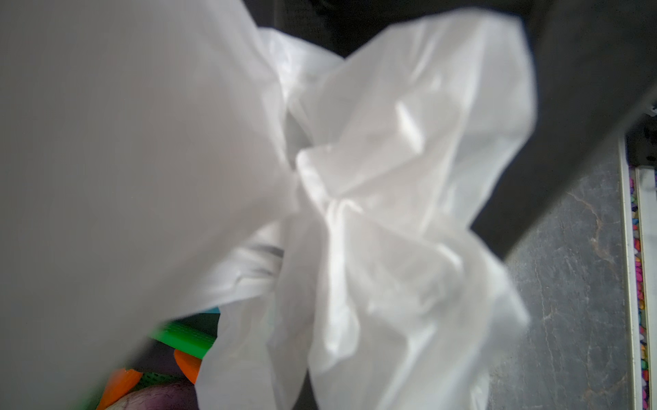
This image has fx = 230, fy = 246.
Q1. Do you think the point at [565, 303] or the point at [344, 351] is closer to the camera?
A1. The point at [344, 351].

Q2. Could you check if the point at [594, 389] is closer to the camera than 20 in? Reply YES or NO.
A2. YES.

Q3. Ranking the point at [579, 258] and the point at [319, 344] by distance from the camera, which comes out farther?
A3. The point at [579, 258].

